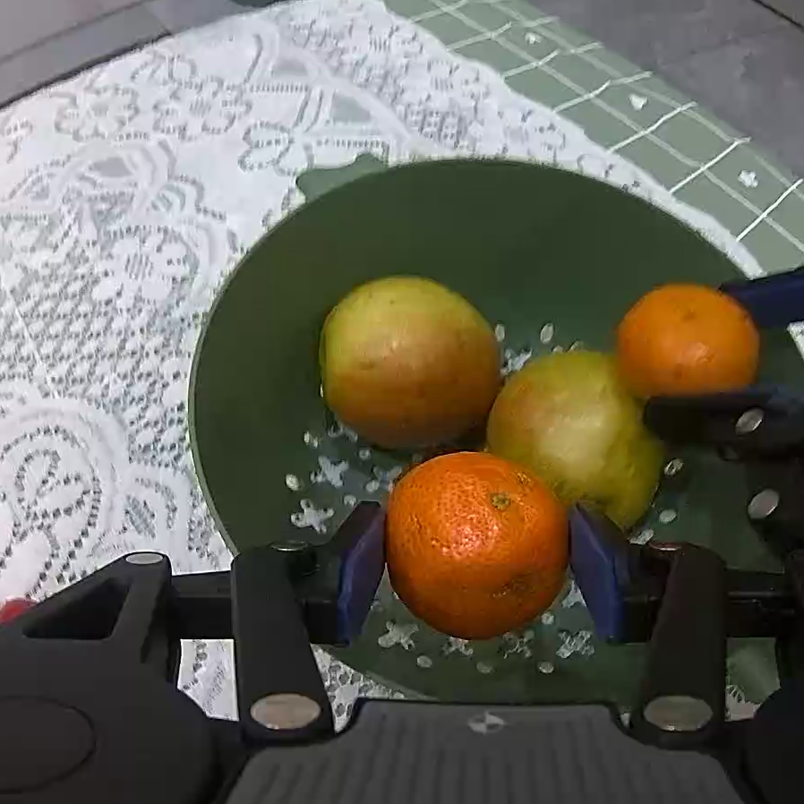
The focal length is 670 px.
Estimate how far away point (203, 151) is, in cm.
34.4
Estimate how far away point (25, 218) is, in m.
0.30
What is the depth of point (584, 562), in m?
0.13
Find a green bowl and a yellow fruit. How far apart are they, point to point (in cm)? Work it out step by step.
Green bowl: at (552, 252), depth: about 26.6 cm
Yellow fruit: at (568, 422), depth: about 20.8 cm
Gap across the image: about 6.3 cm
Depth gap = 26.6 - 20.8 = 5.8 cm
Distance = sqrt(gap across the image^2 + depth gap^2) = sqrt(6.3^2 + 5.8^2) = 8.6 cm
